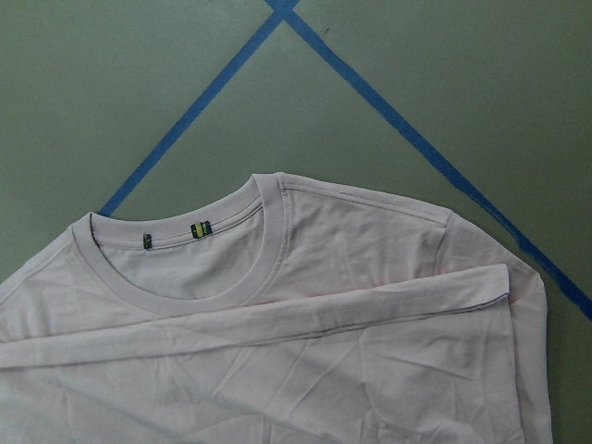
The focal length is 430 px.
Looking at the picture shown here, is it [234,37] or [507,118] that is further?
[234,37]

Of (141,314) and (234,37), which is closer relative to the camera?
(234,37)

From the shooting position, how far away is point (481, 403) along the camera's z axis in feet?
1.055

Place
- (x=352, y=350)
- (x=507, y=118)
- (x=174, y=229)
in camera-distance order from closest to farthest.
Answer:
(x=507, y=118), (x=352, y=350), (x=174, y=229)

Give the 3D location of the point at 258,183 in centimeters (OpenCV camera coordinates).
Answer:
(-3.1, -3.0, 34.7)

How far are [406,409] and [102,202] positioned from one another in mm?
305

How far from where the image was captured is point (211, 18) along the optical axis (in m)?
0.349

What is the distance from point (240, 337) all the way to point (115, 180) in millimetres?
172

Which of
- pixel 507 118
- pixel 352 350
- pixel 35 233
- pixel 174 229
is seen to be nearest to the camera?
pixel 507 118

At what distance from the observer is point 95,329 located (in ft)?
1.238

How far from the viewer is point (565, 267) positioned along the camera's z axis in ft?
1.007

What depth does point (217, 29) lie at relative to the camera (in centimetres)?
34.8

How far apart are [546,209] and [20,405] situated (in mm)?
478

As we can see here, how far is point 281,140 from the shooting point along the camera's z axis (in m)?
0.342

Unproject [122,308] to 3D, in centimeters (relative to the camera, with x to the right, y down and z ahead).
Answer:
(-15.2, 7.6, 37.2)

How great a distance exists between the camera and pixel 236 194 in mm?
351

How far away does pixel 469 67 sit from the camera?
0.314 meters

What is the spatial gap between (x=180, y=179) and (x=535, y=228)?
0.278m

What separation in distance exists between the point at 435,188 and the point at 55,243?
32.8 cm

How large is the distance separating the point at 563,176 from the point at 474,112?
0.253 ft

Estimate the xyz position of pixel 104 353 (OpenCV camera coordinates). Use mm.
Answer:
(-171, 118, 378)

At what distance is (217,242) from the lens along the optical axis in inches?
13.98

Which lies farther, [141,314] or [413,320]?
[141,314]
